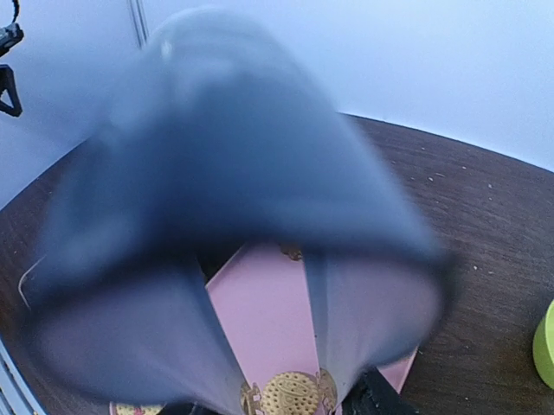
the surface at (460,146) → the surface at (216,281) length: 50 centimeters
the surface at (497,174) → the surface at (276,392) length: 50 centimeters
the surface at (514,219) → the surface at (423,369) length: 29 centimeters
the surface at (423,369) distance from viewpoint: 23 centimeters
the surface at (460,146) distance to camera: 50 centimeters
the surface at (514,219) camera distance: 35 centimeters
